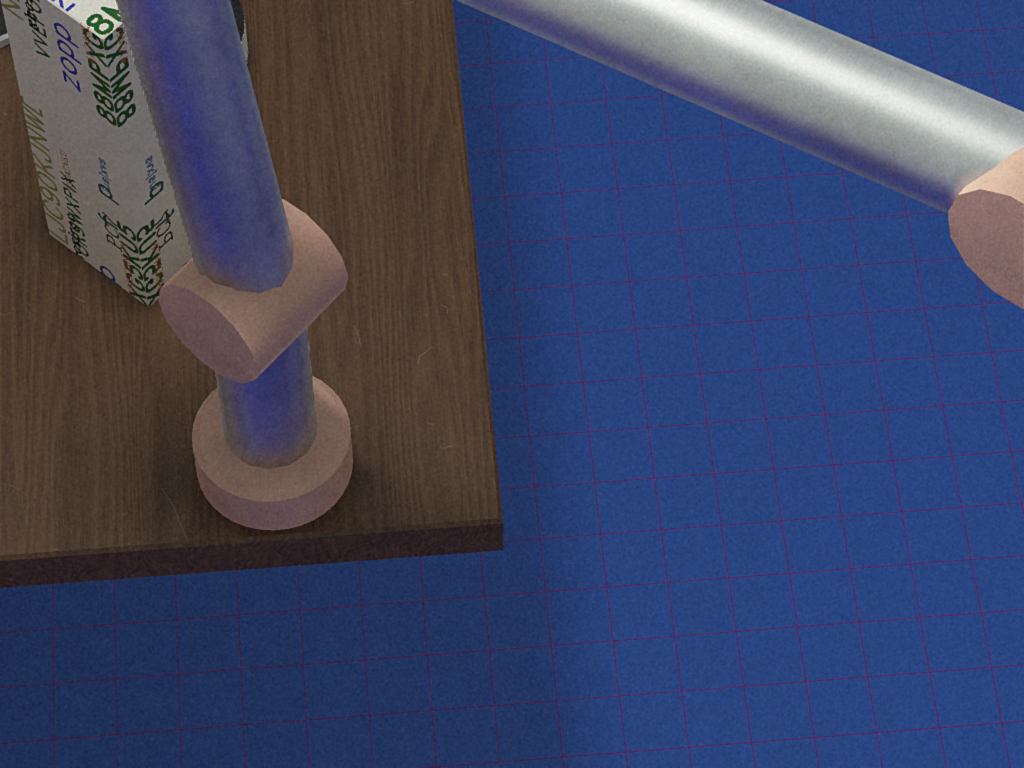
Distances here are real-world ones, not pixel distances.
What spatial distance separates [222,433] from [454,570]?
772 millimetres

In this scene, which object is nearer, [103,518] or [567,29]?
[567,29]

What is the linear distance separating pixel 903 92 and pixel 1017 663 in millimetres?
1183

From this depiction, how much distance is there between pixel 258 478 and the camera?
5.100ft

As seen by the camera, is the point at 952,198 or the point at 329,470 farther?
the point at 329,470

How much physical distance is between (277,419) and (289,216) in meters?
0.11

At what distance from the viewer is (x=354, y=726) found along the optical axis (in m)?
2.26

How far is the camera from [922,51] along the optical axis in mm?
2584

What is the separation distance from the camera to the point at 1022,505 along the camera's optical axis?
92.69 inches

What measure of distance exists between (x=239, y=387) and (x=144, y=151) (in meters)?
0.14

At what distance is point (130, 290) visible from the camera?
5.418 ft

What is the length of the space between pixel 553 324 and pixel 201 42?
1.14 meters

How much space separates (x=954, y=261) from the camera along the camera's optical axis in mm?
2472

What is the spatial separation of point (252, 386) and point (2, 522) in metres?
0.17

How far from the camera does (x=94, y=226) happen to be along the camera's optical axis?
162.7 cm

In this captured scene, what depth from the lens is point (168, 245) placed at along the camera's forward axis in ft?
5.35

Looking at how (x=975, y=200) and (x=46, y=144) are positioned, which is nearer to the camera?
(x=975, y=200)

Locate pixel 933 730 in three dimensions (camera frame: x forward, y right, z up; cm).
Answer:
(225.6, 29.3, -24.1)

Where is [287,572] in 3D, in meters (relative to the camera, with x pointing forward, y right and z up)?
(2.326, -0.161, -0.135)

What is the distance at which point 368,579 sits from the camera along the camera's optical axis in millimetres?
2322

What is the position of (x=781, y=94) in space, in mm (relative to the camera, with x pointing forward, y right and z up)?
(1168, 97, 104)
